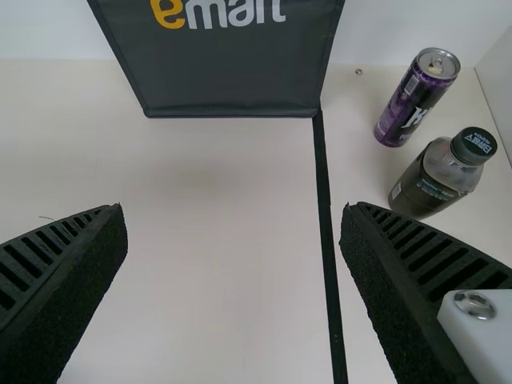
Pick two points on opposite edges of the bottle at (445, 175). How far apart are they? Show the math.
Physical size ≈ 6.8 cm
Edge pixels: (420, 153), (466, 193)
Size in the image = √((466 - 420)² + (193 - 153)²) = 61 px
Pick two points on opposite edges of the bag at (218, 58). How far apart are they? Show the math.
Physical size ≈ 28.7 cm
Edge pixels: (117, 58), (328, 58)
Size in the image = 328 - 117 = 211 px
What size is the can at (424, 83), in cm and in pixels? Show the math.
Physical size ≈ 15.6 cm
Edge pixels: (384, 144), (446, 51)
Size in the image = √((446 - 384)² + (144 - 51)²) = 112 px
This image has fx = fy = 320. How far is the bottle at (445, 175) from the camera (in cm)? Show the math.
Depth = focal length · physical size / size in the image = 320 · 6.8 / 61 = 35.7 cm
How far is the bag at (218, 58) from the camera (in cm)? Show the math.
Depth = focal length · physical size / size in the image = 320 · 28.7 / 211 = 43.5 cm
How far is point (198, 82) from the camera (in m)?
0.46
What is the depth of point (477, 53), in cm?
56.9
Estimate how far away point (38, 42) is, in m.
0.56
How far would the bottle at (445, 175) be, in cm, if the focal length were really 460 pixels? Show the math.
Depth = focal length · physical size / size in the image = 460 · 6.8 / 61 = 51.3 cm
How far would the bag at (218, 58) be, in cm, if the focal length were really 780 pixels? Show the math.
Depth = focal length · physical size / size in the image = 780 · 28.7 / 211 = 106.1 cm
